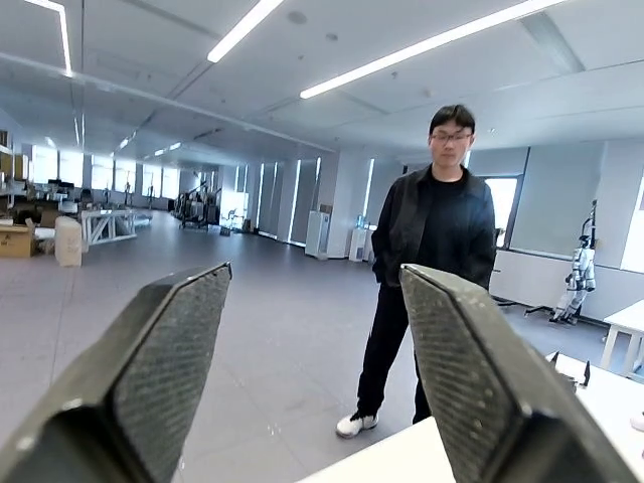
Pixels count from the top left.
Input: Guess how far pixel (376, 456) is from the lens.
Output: 0.584 meters
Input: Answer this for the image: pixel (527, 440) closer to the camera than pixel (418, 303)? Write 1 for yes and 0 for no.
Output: 1
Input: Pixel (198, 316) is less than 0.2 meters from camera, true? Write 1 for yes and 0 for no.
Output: 1
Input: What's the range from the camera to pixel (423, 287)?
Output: 0.080 meters
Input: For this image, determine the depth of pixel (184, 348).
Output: 0.071 meters
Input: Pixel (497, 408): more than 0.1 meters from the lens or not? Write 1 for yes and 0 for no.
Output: 0
